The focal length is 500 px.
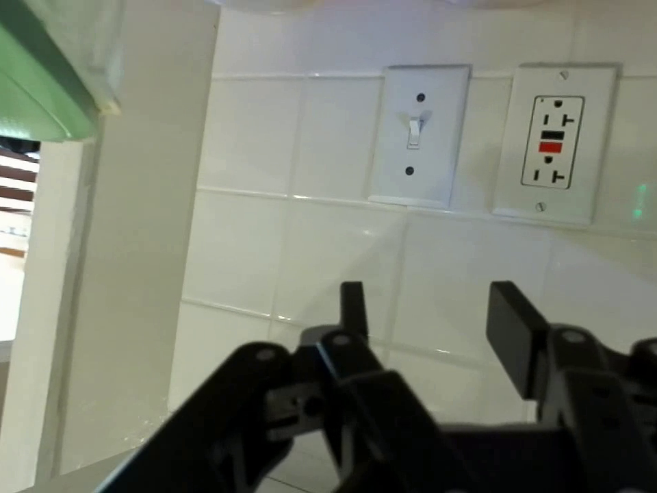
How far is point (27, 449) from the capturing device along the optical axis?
0.573m

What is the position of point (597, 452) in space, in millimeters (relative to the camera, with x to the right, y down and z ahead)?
(42, 32, 78)

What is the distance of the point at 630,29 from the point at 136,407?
55.3 centimetres

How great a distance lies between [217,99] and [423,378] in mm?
328

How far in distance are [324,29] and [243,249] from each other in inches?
8.40

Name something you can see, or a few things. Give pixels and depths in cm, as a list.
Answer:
- tiled wall (336, 254): 43.4 cm
- dark screw (420, 98): 40.8 cm
- rectangular white cover plate (434, 141): 40.0 cm
- outlet (553, 144): 36.3 cm

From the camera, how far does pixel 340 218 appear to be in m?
0.436

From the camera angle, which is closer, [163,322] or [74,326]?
[163,322]

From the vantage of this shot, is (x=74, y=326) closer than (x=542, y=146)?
No

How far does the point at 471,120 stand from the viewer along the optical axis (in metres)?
0.394

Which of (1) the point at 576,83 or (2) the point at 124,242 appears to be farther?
(2) the point at 124,242

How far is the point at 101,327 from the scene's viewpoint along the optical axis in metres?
0.555

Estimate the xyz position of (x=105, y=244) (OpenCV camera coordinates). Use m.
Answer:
(-0.245, -0.002, 0.557)

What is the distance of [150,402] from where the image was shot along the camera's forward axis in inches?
20.56

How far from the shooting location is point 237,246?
0.478 m

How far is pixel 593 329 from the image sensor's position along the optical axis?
0.349 metres

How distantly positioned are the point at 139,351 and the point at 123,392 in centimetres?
5.0

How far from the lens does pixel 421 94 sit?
40.8 cm
